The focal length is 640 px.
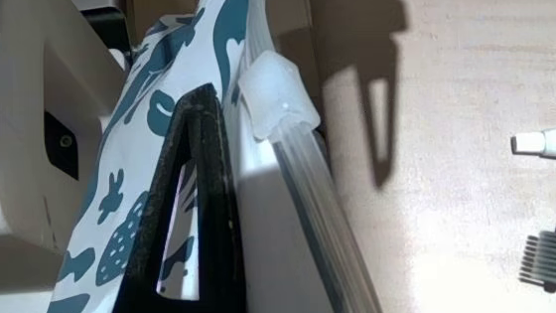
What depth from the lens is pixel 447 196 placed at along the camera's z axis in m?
0.339

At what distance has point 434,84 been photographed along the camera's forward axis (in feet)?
1.157

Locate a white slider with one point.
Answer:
(277, 93)

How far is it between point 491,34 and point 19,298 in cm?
34.0

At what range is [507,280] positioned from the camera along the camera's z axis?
0.327m

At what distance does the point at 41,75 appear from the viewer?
0.281 m

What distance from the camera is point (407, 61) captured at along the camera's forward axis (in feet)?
1.170

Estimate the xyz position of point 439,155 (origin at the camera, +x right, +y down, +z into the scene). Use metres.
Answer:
(0.079, -0.002, 0.343)

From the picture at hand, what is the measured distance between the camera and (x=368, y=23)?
36.4 centimetres

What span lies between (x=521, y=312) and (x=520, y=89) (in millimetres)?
109

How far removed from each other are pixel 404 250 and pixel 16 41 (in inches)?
8.26

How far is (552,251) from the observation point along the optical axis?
304mm

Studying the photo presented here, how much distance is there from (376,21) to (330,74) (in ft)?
0.124

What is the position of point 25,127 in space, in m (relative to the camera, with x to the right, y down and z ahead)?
(-0.106, -0.012, 0.256)

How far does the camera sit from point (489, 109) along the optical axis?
0.346m
